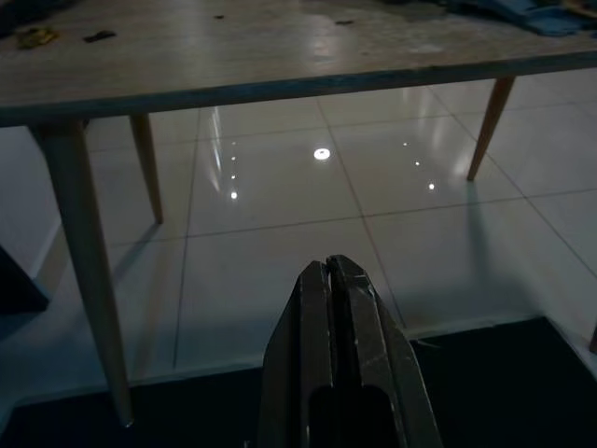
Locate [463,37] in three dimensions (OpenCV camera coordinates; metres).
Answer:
(0.155, -0.180, 0.370)

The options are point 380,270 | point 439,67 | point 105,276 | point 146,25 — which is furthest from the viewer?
point 380,270

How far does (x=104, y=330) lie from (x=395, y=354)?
639 millimetres

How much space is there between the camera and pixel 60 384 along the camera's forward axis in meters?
0.82

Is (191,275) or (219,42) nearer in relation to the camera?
(219,42)

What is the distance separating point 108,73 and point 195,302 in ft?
2.32

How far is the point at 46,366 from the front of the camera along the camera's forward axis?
85.2 centimetres

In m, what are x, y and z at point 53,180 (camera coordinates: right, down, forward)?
(-0.289, -0.050, 0.445)

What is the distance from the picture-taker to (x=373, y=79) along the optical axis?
32.5cm

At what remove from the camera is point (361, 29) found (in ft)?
1.31

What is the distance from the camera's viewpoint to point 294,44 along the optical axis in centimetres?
37.6

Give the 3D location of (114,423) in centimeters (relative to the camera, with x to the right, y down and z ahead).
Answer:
(-37.6, 39.9, 76.6)

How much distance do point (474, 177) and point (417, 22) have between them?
977 mm

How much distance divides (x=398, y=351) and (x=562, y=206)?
135.8 centimetres

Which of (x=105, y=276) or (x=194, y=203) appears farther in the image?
(x=194, y=203)

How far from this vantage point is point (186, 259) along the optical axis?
1.06 metres

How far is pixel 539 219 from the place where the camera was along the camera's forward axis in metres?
1.14

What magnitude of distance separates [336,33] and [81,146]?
0.31m

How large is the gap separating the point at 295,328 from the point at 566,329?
40.93 inches

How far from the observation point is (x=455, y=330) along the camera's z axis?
88.9 centimetres

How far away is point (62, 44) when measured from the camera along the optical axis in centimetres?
40.0

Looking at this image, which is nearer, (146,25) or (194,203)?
(146,25)

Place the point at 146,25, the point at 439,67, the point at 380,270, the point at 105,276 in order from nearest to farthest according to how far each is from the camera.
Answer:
the point at 439,67 → the point at 146,25 → the point at 105,276 → the point at 380,270
